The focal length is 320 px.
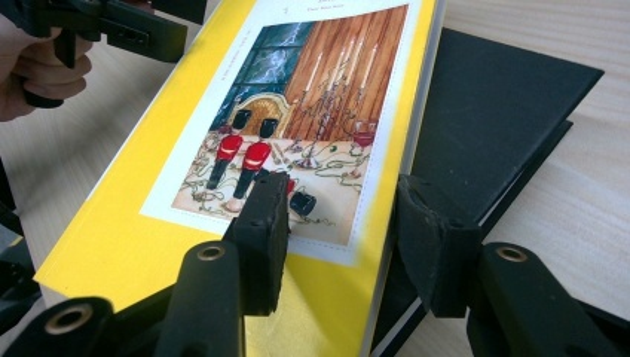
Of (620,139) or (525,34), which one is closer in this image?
(620,139)

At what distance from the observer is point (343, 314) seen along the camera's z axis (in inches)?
3.20

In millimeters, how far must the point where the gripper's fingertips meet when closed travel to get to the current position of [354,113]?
29

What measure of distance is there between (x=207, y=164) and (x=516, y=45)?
0.18 m

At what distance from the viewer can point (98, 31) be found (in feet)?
0.56

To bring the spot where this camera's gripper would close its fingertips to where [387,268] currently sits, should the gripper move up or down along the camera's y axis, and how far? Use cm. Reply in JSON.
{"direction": "down", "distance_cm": 1.9}

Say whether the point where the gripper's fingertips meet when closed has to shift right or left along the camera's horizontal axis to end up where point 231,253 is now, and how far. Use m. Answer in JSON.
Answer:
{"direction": "left", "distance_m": 0.026}

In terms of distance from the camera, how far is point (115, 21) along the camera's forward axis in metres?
0.17

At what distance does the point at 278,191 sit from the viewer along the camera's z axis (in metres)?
0.08

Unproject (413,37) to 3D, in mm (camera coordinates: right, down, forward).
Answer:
(37, -53, 121)

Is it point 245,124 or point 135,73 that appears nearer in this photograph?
point 245,124

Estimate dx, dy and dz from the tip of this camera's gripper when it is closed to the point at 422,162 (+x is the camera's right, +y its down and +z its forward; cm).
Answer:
(3.2, -1.2, 0.9)

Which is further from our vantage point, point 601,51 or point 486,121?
point 601,51

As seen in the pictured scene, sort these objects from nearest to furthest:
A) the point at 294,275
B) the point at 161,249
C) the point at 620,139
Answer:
the point at 294,275 < the point at 161,249 < the point at 620,139

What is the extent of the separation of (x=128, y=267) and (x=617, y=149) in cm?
20.3

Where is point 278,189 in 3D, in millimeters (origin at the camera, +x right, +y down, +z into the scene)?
(-9, 3, 84)

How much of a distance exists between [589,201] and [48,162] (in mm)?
375

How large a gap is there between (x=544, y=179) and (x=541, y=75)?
0.05m

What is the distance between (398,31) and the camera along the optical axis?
0.419 feet

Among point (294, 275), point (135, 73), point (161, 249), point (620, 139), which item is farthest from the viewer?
point (135, 73)

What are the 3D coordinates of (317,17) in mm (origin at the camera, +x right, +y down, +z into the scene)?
(1, -82, 163)

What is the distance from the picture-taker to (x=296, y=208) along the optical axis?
0.10 metres

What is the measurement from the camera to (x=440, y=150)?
4.78 inches

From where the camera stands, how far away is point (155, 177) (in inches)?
5.72

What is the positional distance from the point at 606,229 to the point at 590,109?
0.06 meters

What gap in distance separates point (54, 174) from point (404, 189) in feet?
0.99

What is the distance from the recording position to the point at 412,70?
4.39 inches
